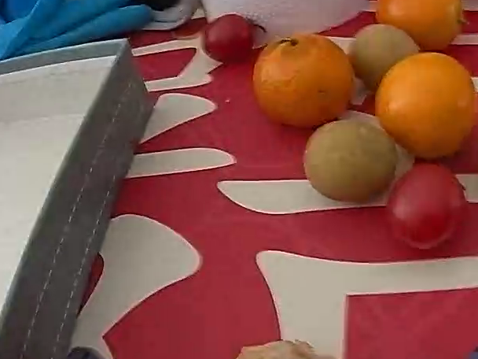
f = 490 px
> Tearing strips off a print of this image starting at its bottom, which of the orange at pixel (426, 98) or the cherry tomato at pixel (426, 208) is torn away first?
the cherry tomato
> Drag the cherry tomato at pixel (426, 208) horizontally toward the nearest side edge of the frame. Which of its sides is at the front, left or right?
right
